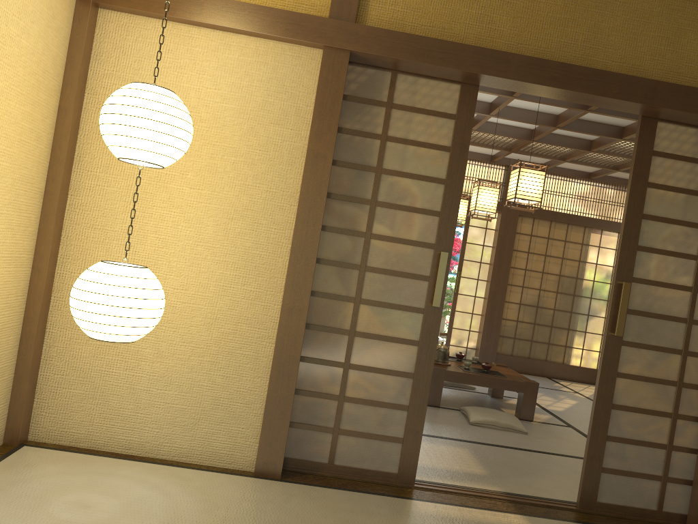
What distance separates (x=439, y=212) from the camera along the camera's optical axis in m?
3.33

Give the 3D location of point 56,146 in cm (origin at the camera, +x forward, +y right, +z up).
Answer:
(298, -144, 57)

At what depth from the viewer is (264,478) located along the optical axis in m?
3.05

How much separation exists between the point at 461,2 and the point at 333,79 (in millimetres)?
805

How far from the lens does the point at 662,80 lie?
3270mm

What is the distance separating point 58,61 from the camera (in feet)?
9.54

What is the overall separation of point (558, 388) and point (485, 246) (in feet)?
7.29

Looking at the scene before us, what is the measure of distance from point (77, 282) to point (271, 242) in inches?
41.5

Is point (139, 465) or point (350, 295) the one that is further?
point (350, 295)

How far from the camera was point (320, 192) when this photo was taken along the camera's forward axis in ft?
10.2

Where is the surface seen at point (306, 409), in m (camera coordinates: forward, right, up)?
(3.29, -0.23, -0.80)

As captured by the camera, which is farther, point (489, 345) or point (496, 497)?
point (489, 345)

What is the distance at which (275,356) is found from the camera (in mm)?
3100

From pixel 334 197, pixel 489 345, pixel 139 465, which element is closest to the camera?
pixel 139 465

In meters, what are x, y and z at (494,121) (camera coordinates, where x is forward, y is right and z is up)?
(6.98, 1.68, 1.62)

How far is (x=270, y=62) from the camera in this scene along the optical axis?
3.14 metres

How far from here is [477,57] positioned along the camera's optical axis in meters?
3.14

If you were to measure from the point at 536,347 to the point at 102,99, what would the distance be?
718cm

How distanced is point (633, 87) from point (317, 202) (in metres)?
1.77

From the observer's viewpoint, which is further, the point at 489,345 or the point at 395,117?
the point at 489,345

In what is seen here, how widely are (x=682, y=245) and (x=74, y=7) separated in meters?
3.47

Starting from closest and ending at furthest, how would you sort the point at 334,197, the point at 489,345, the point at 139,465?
the point at 139,465, the point at 334,197, the point at 489,345

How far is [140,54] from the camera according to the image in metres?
3.10
